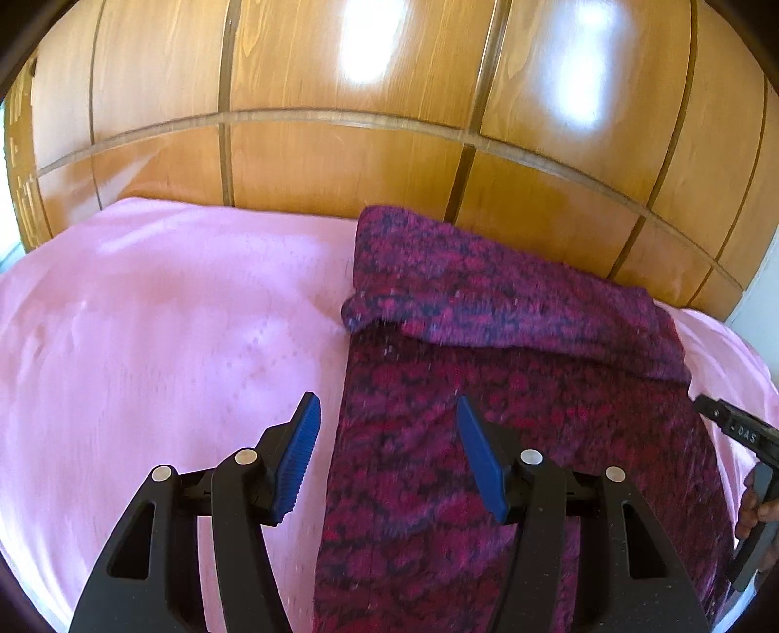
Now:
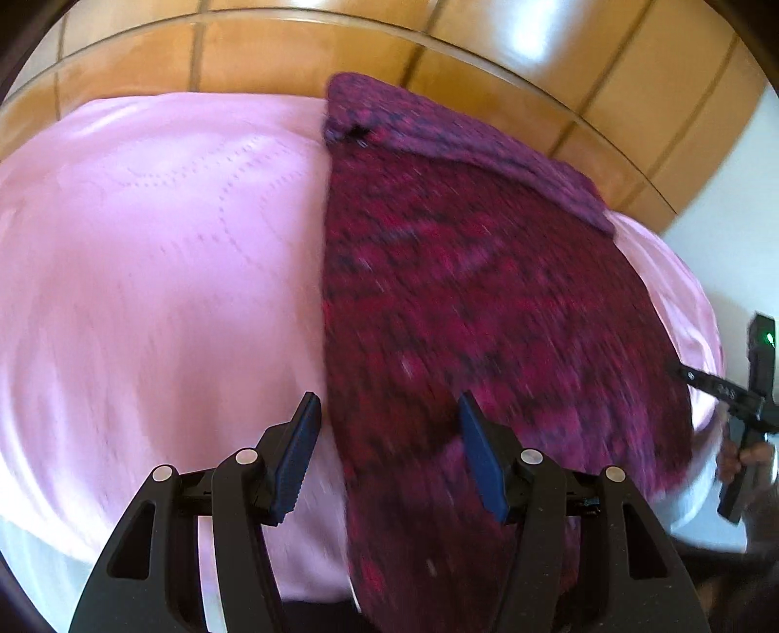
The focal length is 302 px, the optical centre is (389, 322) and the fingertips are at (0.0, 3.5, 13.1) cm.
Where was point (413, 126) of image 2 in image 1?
[453, 316]
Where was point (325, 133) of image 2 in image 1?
[346, 320]
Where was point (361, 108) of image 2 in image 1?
[385, 292]
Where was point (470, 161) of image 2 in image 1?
[527, 345]
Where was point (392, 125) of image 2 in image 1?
[425, 318]
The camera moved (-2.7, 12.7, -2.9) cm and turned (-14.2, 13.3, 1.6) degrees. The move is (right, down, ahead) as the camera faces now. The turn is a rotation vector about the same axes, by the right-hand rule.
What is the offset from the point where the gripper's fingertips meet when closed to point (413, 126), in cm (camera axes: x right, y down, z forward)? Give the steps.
In image 1: (453, 316)
Lens distortion: too large to triangulate
Depth ≈ 23.8 cm
Right of the camera ≈ 2.2 cm
Down from the camera ≈ -18.3 cm
Offset = (right, down, depth) - fingertips = (2.2, -18.3, 23.8) - (0.0, 3.5, 13.1) = (2.2, -21.8, 10.7) cm
If I closed now, would that point be between the fingertips? no
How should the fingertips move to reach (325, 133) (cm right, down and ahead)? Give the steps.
In image 1: (346, 320)
Lens distortion: too large to triangulate
Depth ≈ 24.5 cm
Right of the camera ≈ -6.2 cm
Down from the camera ≈ -18.2 cm
Offset = (right, down, depth) - fingertips = (-6.2, -18.2, 24.5) - (0.0, 3.5, 13.1) = (-6.2, -21.7, 11.4) cm
If I closed now, would that point be between the fingertips? no
